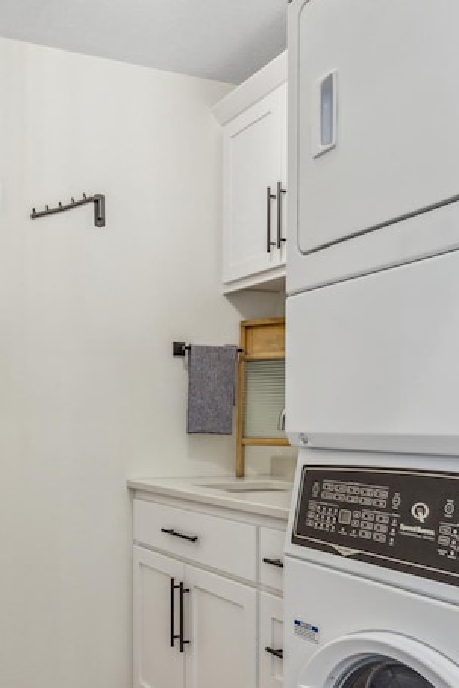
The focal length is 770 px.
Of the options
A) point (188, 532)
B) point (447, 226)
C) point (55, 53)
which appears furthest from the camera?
point (55, 53)

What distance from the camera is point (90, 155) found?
9.27ft

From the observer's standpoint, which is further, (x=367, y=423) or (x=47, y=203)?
(x=47, y=203)

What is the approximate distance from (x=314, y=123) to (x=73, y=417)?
1519 mm

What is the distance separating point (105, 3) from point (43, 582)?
6.19 ft

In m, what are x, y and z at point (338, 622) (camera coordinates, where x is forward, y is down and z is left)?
(1.27, 0.47, -0.18)

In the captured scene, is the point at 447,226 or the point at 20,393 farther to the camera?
the point at 20,393

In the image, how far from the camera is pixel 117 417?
2.77 m

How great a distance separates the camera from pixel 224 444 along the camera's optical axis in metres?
2.99

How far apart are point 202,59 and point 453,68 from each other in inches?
74.1

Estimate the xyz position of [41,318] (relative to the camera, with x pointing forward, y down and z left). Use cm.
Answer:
(266, -8, 66)

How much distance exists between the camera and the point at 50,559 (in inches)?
101

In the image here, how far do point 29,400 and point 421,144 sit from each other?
1734mm

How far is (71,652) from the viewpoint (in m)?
2.58

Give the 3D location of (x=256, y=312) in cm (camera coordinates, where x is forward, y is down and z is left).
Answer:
(313, -11, -10)

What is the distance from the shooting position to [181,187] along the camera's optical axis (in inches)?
118

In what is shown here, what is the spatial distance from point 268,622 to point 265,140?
162 centimetres

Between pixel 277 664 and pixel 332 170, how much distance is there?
1222mm

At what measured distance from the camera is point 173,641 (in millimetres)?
2405

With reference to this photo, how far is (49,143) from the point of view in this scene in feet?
9.00

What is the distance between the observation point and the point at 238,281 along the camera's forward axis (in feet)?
9.59

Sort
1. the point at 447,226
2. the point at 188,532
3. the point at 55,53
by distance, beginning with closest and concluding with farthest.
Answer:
the point at 447,226
the point at 188,532
the point at 55,53

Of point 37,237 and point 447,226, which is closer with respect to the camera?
point 447,226
